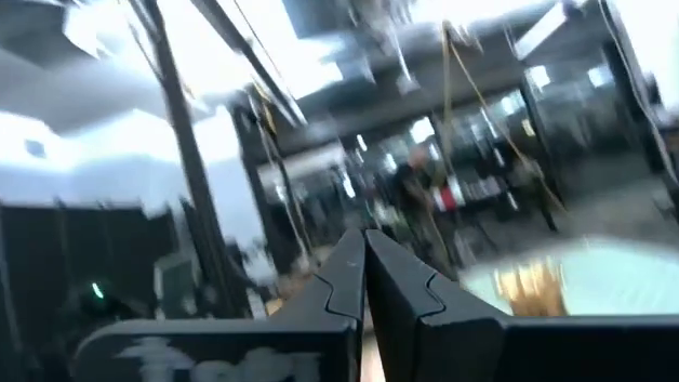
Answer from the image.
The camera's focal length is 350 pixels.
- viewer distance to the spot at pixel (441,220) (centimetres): 406.3
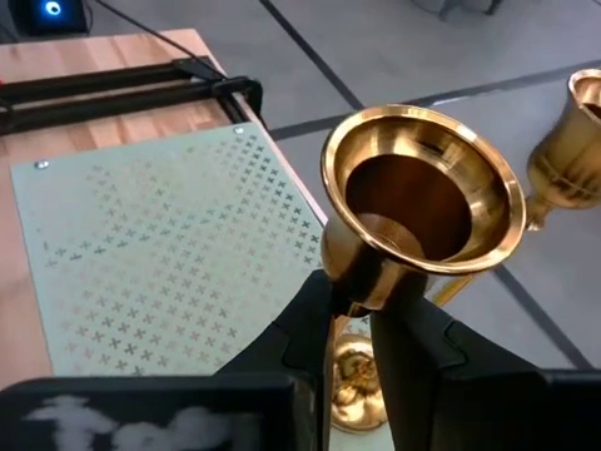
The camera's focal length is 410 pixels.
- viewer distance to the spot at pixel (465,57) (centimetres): 272.0
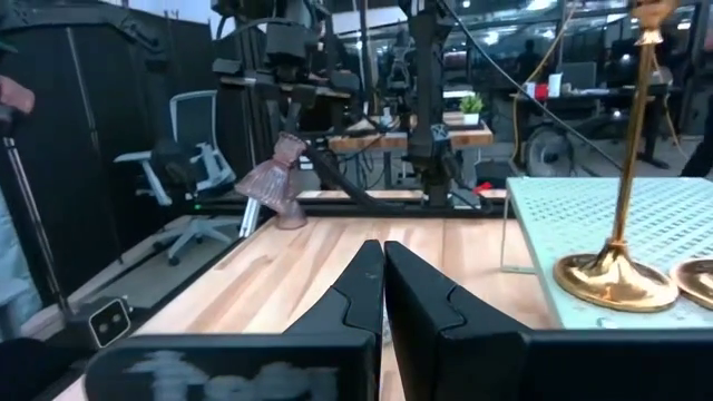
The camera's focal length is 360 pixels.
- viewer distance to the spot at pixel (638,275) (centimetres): 22.1
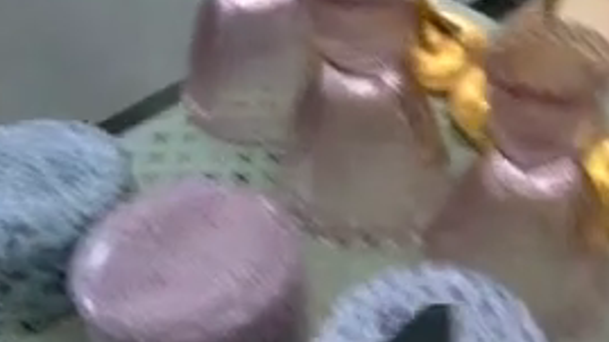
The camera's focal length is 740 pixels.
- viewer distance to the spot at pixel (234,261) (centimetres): 20.4
